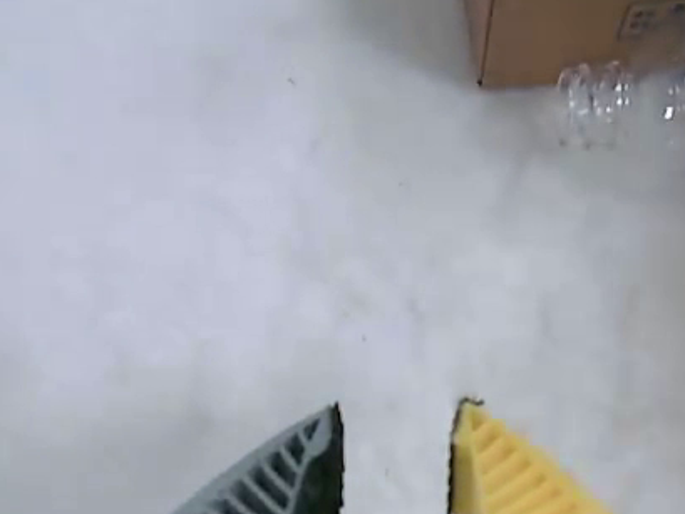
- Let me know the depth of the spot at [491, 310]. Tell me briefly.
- Depth: 182 millimeters.
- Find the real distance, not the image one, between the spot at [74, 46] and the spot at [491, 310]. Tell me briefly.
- Approximately 144 millimeters.
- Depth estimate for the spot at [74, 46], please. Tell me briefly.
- Maybe 232 millimeters.
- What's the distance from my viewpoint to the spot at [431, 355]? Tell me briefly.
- Somewhere near 178 millimeters.
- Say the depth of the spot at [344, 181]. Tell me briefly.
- Around 203 millimeters.
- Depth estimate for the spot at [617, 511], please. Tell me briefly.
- About 158 millimeters from the camera.
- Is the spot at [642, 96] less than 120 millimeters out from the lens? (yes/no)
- No
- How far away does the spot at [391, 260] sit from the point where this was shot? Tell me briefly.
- Roughly 191 millimeters from the viewpoint.
